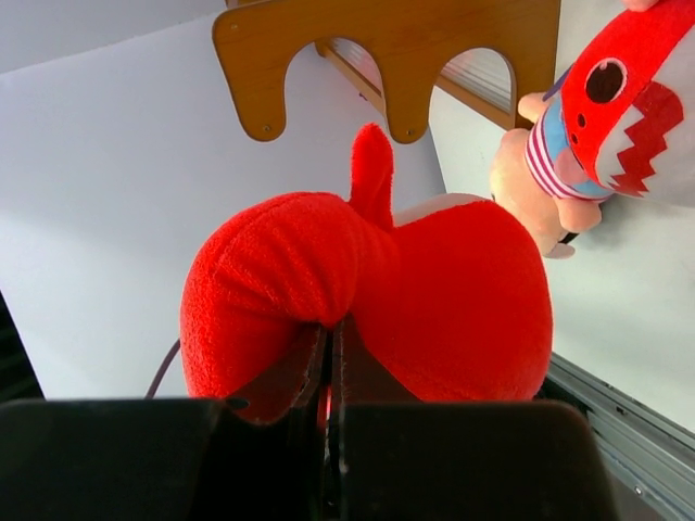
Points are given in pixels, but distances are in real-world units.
> how far apart point (111, 375) and point (560, 58)
Roughly is fine.
938 millimeters.
> how much farther is point (487, 18) compared to point (362, 375)
Roughly is fine.
288 millimeters.
> Point (267, 49) — depth? Roughly is fine.
356 millimeters.
> Depth estimate for point (560, 58), please. Roughly is fine.
402 millimeters.
> Depth of point (111, 375) from the viewer? Roughly is fine.
875 millimeters.
> How distant is point (267, 49) from point (409, 119)? Roughly is fine.
145 millimeters.
> What depth would a depth sensor at the camera report for point (409, 119)? Roughly is fine.
415 millimeters.
